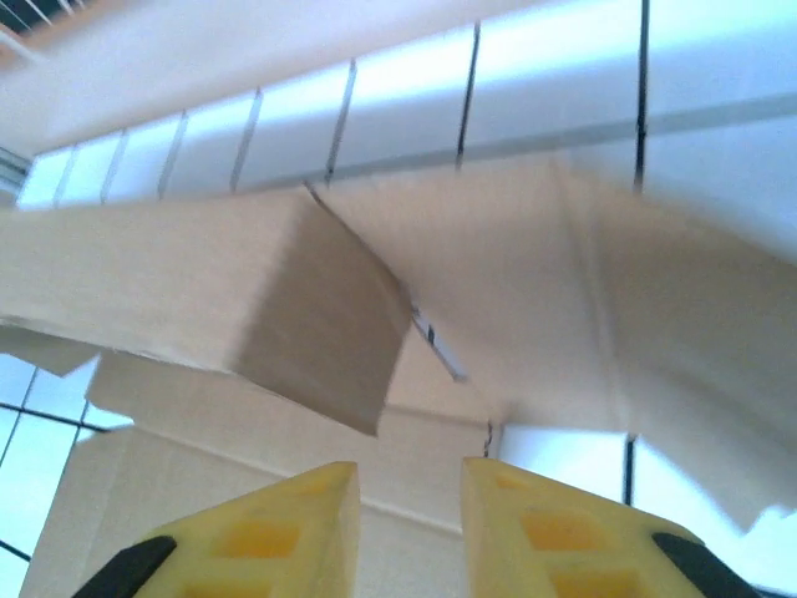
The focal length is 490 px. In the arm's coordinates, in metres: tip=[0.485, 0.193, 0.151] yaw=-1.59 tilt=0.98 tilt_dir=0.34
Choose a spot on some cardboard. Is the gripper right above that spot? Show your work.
Cardboard: pixel (253, 287)
Spot straight below the gripper: (567, 506)
Gap right in the picture ≈ -0.029 m
Gap up in the picture ≈ 0.041 m
Picture right, in the arm's axes = (cos(yaw), sin(yaw)) = (cos(-1.59), sin(-1.59)) = (-0.019, -1.000)
Picture up, in the arm's axes = (-sin(yaw), cos(yaw)) = (1.000, -0.019)
Move = gap right · picture right + gap up · picture up = -0.029 · (-0.019, -1.000) + 0.041 · (1.000, -0.019) = (0.042, 0.028) m
Goal = tip + move = (0.485, 0.193) + (0.042, 0.028) = (0.527, 0.221) m
Length of the move = √(0.042² + 0.028²) = 0.050 m
Lined up (within 0.02 m)? 0.050 ≥ 0.02, so no
